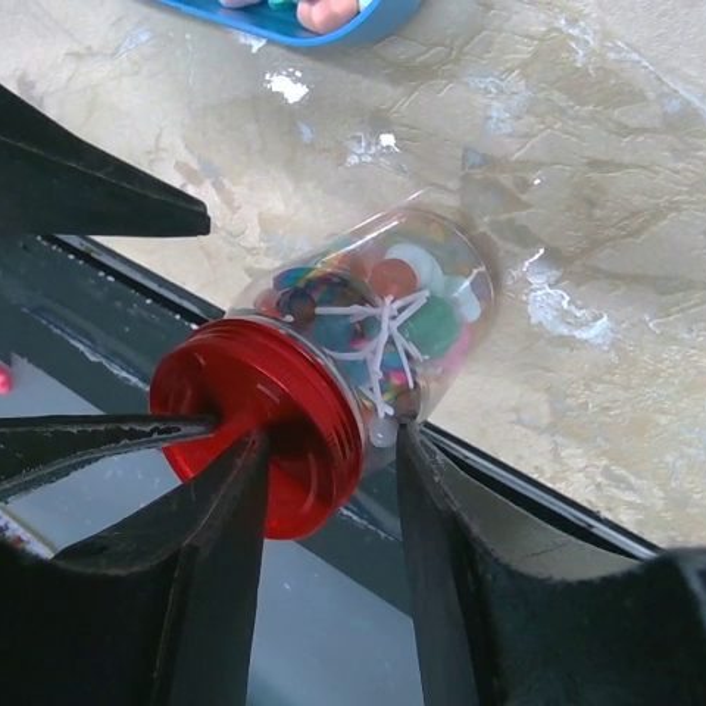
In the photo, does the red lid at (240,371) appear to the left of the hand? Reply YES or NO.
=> YES.
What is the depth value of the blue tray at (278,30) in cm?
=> 20.5
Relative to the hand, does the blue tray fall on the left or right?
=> left
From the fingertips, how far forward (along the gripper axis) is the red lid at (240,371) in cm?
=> 0.9
